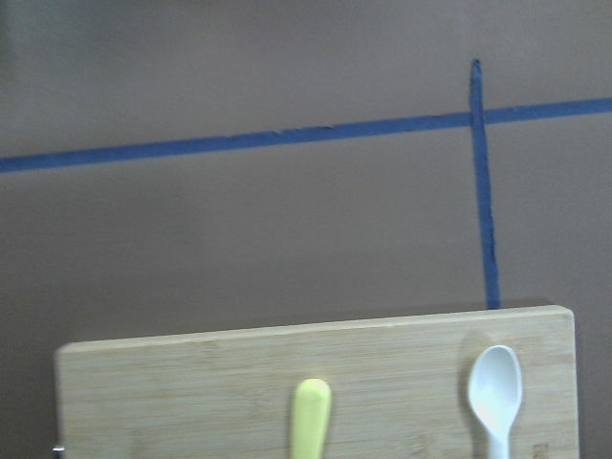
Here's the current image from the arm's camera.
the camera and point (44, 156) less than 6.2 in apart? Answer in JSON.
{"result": false}
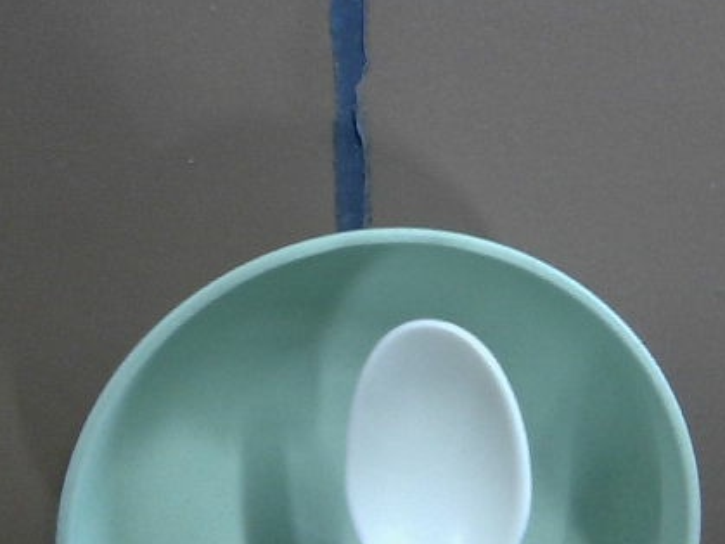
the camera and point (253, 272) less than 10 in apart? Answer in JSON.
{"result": true}
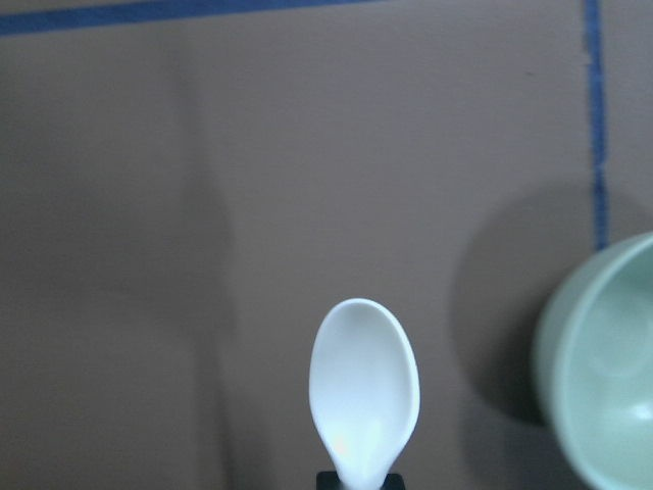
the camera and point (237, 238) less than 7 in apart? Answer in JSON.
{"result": false}
